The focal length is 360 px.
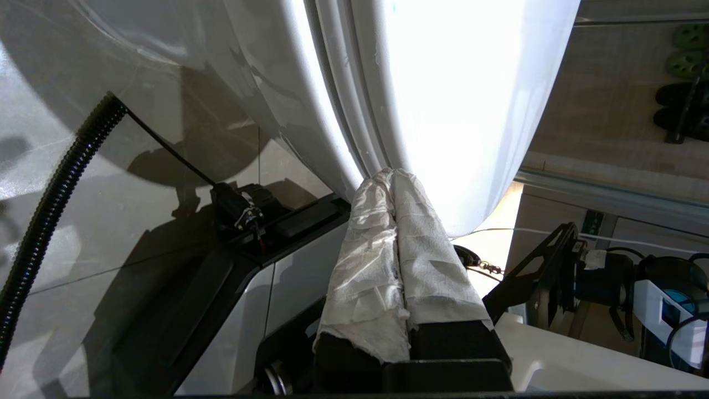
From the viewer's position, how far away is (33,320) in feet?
1.48

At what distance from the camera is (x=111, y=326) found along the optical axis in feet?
1.73

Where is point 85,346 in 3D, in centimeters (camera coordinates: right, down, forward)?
(-38.9, 19.9, 50.8)

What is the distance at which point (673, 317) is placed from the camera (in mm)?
487

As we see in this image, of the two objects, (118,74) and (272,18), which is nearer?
(272,18)

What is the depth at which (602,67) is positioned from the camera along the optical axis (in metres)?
1.36

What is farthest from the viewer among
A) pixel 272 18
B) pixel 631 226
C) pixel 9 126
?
pixel 631 226

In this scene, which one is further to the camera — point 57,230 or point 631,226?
point 631,226

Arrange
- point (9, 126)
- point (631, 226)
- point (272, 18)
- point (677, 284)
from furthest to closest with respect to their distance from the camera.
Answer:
1. point (631, 226)
2. point (677, 284)
3. point (9, 126)
4. point (272, 18)

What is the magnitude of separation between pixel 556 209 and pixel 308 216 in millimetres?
1018

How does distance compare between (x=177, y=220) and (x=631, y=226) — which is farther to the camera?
(x=631, y=226)

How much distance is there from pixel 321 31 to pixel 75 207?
0.46 m

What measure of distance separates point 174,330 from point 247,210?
15.6 centimetres

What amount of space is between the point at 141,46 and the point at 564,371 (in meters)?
0.59

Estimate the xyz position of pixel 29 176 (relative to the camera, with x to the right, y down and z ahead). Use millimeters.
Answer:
(-374, -35, 405)

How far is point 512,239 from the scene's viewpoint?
126.8cm

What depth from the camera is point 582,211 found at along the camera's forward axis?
3.737 feet

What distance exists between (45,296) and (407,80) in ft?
1.76

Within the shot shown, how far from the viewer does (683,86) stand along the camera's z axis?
1212 mm

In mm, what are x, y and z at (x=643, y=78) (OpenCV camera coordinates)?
(1025, -460, 1281)

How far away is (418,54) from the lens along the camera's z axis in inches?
6.62

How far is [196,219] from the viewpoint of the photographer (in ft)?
1.90

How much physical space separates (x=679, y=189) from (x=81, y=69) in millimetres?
1345
